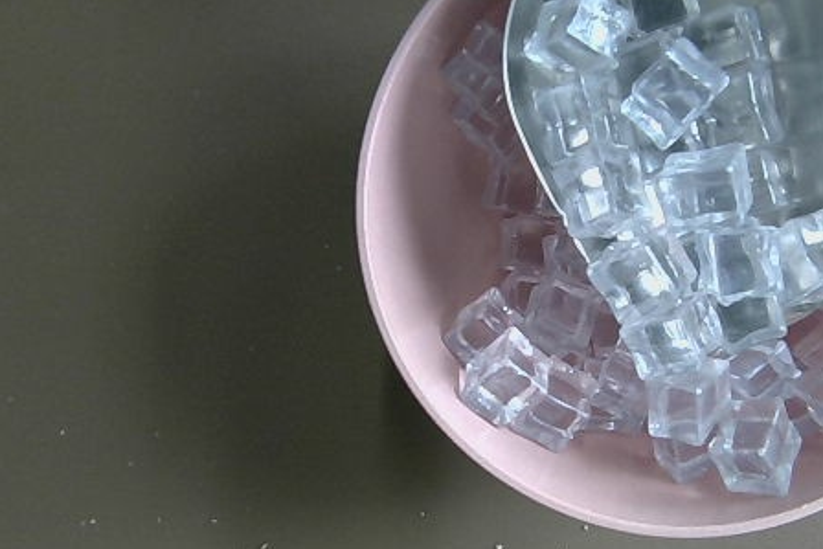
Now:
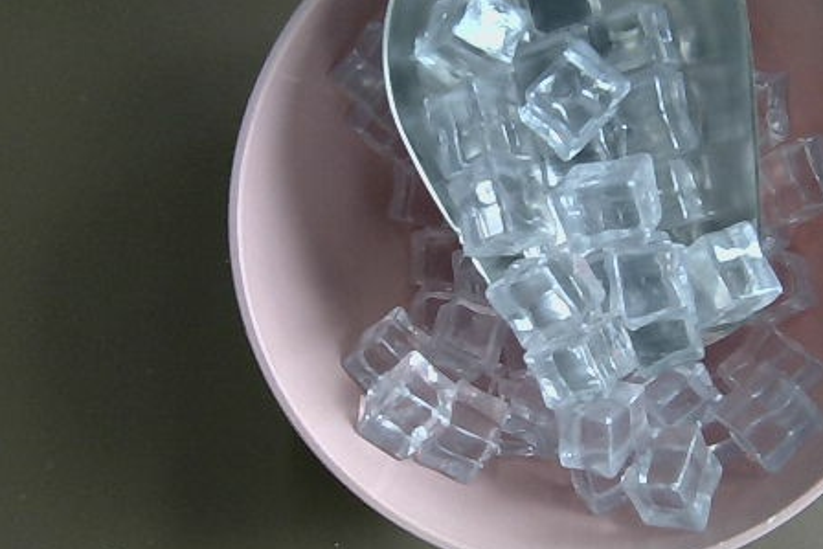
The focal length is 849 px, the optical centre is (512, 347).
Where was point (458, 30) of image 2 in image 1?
[570, 29]
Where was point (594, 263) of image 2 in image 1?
[687, 244]
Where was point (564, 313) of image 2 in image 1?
[659, 290]
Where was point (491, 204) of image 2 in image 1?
[596, 188]
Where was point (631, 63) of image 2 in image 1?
[727, 60]
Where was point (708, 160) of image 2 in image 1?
[795, 151]
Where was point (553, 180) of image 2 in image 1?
[650, 168]
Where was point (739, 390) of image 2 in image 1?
[816, 368]
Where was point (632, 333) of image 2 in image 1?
[723, 309]
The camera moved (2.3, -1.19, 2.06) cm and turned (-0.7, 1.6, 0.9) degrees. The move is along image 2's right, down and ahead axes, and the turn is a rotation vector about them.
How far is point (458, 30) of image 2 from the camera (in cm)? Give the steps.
In image 1: (570, 29)
Lens distortion: small
Corrected for the turn = (570, 29) rotated by (0.7, -1.6, -0.9) degrees = (541, 17)
Shift in x = 541 - 458 = 83 px
Pixels from centre = 541 - 512 = 29 px
Depth = (focal length * move right - pixels from centre * move ahead) / shift = (849 * 2.3 - 29 * 2.06) / 83 = (1952.7 - 59.74) / 83 = 1892.96 / 83 = 22.8 cm
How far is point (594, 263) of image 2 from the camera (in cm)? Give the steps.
In image 1: (687, 244)
Lens distortion: small
Corrected for the turn = (687, 244) rotated by (0.7, -1.6, -0.9) degrees = (661, 231)
Shift in x = 661 - 594 = 67 px
Pixels from centre = 661 - 512 = 149 px
Depth = (focal length * move right - pixels from centre * move ahead) / shift = (849 * 2.3 - 149 * 2.06) / 67 = (1952.7 - 306.94) / 67 = 1645.76 / 67 = 24.6 cm
